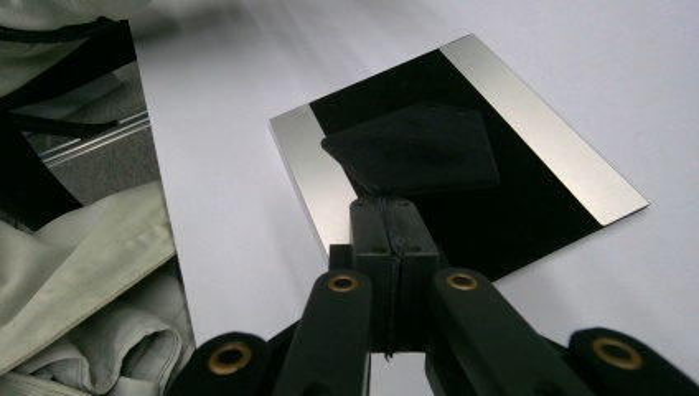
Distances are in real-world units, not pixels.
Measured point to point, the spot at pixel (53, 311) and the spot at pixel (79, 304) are 1.2 centimeters apart.
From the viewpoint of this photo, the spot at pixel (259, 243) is 20.5 centimeters away.
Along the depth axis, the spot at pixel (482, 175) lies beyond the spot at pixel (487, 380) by 15.3 centimeters.
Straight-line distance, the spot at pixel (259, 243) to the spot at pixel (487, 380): 17.1 centimeters.
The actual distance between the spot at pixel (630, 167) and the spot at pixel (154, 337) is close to 31.3 centimeters.
